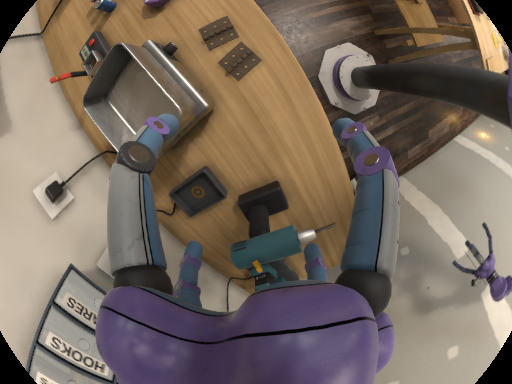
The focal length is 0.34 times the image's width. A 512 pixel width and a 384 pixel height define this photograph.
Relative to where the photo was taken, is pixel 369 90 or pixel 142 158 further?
pixel 369 90

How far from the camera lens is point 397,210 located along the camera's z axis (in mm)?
56

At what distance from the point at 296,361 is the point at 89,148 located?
1.941ft

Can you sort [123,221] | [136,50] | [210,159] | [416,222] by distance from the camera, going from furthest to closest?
1. [416,222]
2. [210,159]
3. [136,50]
4. [123,221]

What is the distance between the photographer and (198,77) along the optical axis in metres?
0.287

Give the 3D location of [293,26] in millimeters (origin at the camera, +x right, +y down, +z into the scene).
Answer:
(246, -1088, 769)

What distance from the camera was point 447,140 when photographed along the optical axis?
3.575ft

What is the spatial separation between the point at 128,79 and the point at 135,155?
0.308 metres

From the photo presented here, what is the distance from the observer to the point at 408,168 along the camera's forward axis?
1.308m

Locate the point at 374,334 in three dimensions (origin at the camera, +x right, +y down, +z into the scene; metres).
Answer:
(0.025, 0.029, 0.022)

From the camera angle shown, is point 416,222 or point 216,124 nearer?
point 216,124

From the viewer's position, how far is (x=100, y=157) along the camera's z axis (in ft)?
1.185

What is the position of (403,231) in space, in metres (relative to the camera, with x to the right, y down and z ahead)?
(1.145, 0.307, 1.000)

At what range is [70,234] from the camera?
21.5 centimetres

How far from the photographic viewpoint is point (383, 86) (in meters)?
0.599

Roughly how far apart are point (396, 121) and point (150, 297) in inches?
68.29

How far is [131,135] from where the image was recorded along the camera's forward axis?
0.271m

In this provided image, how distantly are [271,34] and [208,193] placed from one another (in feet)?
1.270

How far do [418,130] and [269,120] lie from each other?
175.8 cm

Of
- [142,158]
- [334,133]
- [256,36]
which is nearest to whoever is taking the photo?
[142,158]

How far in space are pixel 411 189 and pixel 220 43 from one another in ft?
5.887

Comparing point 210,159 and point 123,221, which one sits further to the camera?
point 210,159

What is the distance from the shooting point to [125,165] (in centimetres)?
6.4
